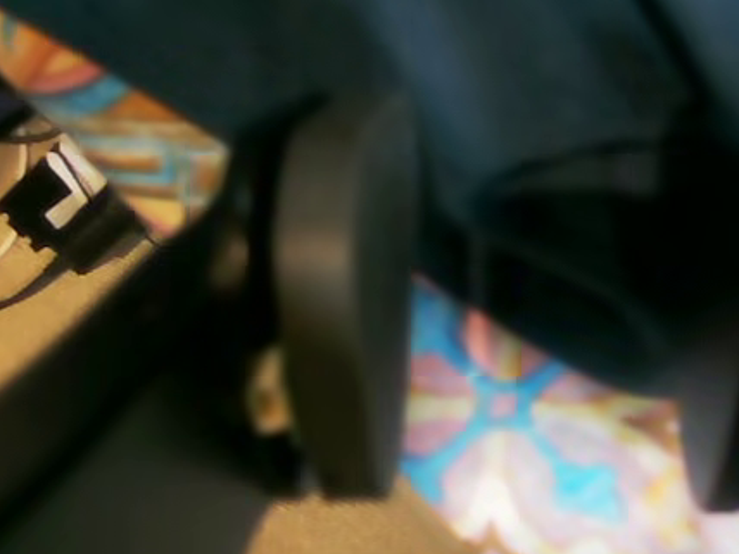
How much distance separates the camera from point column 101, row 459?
7.1 centimetres

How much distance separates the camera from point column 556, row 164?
11.7 centimetres

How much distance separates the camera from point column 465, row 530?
17.2 centimetres

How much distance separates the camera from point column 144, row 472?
7.7 centimetres

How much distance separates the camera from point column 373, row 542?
109.9 centimetres

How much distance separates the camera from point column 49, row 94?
16.5 centimetres

